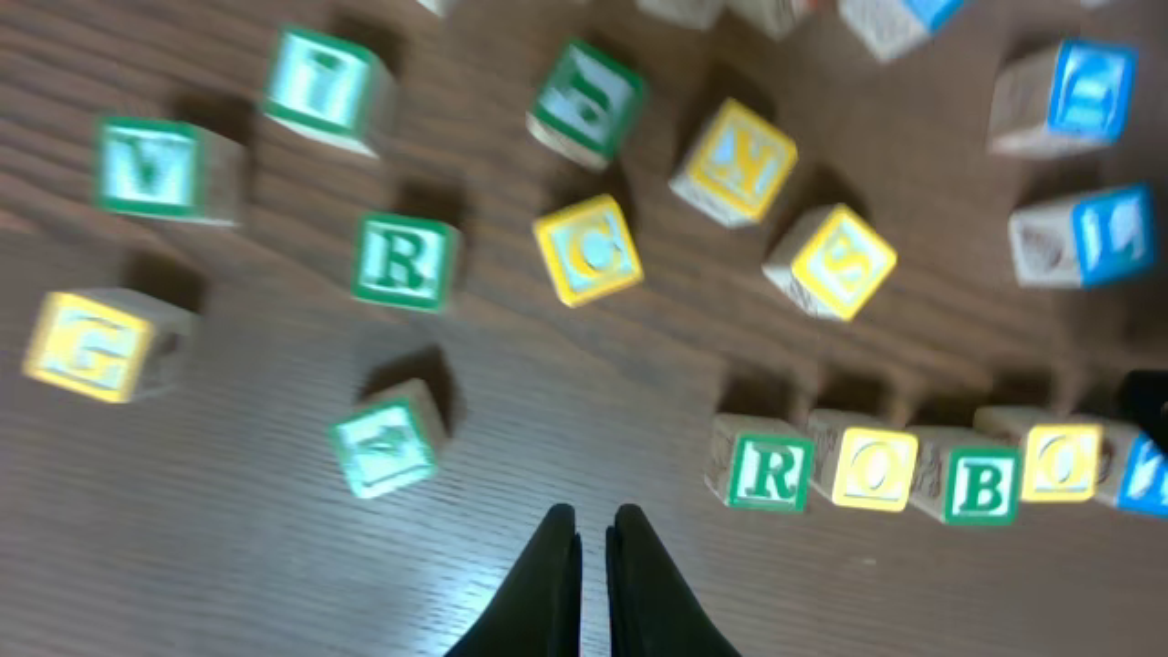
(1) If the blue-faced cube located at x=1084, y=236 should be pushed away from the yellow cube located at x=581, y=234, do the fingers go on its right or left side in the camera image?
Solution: left
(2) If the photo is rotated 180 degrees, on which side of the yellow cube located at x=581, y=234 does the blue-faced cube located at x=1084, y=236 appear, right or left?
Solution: left
